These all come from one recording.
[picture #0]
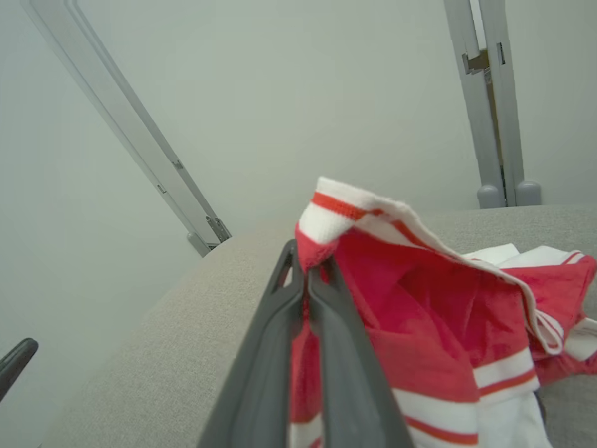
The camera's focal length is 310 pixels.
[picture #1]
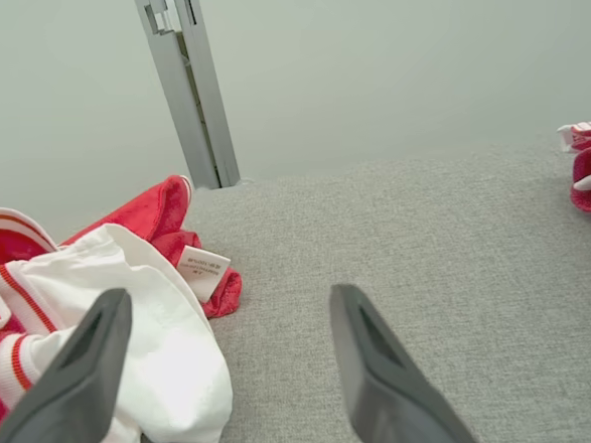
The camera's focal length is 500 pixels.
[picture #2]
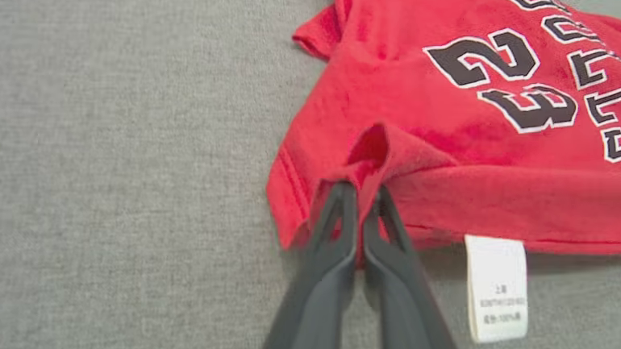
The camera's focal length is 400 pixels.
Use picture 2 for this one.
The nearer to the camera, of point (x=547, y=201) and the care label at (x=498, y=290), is the care label at (x=498, y=290).
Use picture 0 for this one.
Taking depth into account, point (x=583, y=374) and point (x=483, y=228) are 20 cm apart.
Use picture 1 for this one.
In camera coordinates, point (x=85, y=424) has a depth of 8 cm.
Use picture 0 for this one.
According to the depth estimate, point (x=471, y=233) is 37 cm from the camera.
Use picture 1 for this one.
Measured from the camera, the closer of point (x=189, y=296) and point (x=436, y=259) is point (x=189, y=296).
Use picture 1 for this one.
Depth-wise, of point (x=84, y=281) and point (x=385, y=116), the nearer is point (x=84, y=281).
